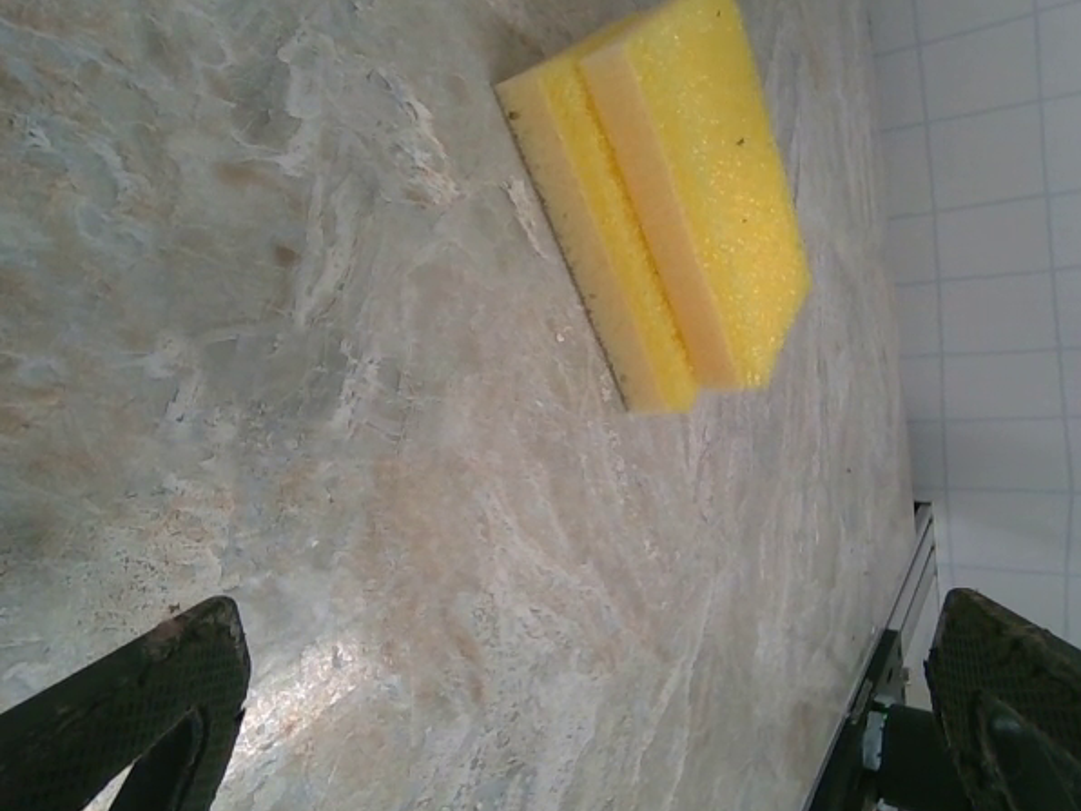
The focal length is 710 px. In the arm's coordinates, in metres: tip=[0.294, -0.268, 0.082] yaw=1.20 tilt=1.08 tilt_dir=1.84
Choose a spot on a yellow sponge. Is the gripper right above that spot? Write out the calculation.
Yellow sponge: pixel (675, 86)
Spot straight below the gripper: (268, 577)
Error right in the picture: about 0.086 m
Error up in the picture: about 0.121 m
Picture right, in the arm's axes = (cos(yaw), sin(yaw)) = (cos(1.20), sin(1.20)) = (0.362, 0.932)
Picture up, in the arm's axes = (-sin(yaw), cos(yaw)) = (-0.932, 0.362)
Move = error right * picture right + error up * picture up = 0.086 * (0.362, 0.932) + 0.121 * (-0.932, 0.362) = (-0.082, 0.124) m
Goal = tip + move = (0.294, -0.268) + (-0.082, 0.124) = (0.212, -0.144) m
Length of the move = sqrt((-0.082)^2 + 0.124^2) = 0.149 m
Lined up (within 0.02 m)? 0.149 >= 0.02, so no
